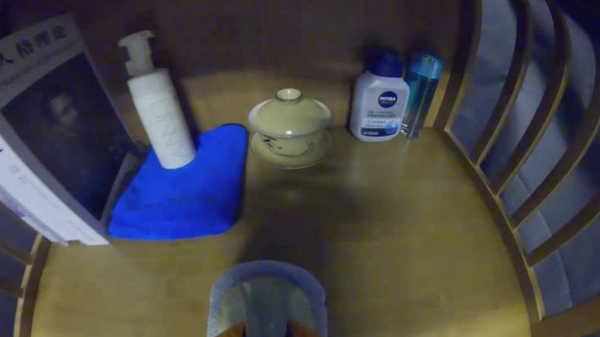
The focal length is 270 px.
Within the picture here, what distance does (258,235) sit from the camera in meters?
0.216

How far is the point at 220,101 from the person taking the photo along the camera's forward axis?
283 mm

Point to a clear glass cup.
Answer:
(267, 293)

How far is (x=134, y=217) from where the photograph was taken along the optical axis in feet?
0.686

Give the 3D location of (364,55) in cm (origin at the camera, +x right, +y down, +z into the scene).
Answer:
(7.2, -14.5, 25.9)

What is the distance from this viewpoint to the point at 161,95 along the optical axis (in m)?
0.227

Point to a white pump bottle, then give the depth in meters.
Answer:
[159, 108], 0.233 meters

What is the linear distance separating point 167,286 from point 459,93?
38.9 centimetres

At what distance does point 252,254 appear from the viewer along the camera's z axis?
20.2 centimetres

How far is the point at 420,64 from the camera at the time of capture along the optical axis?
24.5 cm

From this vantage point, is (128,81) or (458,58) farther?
(458,58)

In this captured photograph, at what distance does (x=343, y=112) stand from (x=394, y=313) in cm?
25.1

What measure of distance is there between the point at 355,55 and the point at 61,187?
0.318 meters

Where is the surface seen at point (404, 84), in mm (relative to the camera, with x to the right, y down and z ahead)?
(109, -105, 251)

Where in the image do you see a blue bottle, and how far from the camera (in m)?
[421, 90], 0.274 m

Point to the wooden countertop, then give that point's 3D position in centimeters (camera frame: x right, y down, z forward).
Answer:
[394, 248], at (8.2, 7.3, 20.5)

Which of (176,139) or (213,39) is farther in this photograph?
(176,139)

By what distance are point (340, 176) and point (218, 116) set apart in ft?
0.520

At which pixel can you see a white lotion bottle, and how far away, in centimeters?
(378,100), 26.4 centimeters

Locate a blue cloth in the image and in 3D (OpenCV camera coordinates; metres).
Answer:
[186, 190], at (-0.106, 0.020, 0.233)

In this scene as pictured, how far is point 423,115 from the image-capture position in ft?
0.995

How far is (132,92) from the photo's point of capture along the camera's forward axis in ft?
0.686

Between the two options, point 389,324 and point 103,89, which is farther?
point 103,89
